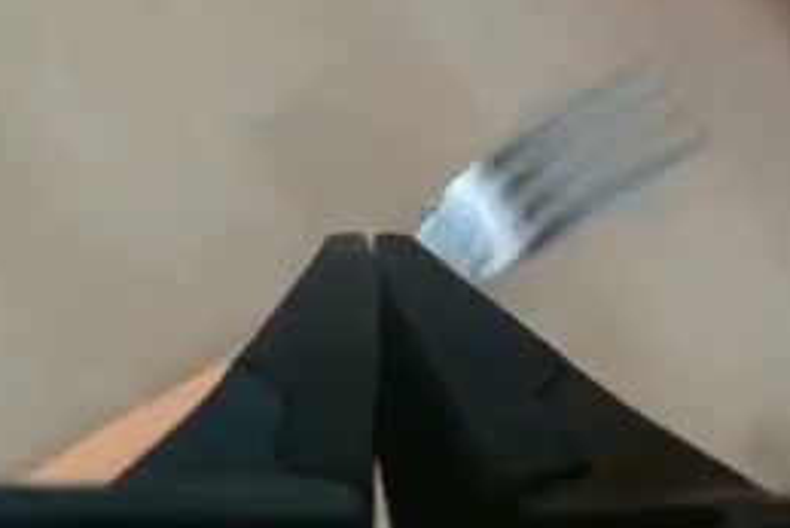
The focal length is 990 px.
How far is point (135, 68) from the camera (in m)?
0.234
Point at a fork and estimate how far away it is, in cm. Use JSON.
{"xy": [565, 172], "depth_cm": 22.0}
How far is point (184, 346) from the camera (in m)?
0.225
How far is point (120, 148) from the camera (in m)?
0.232
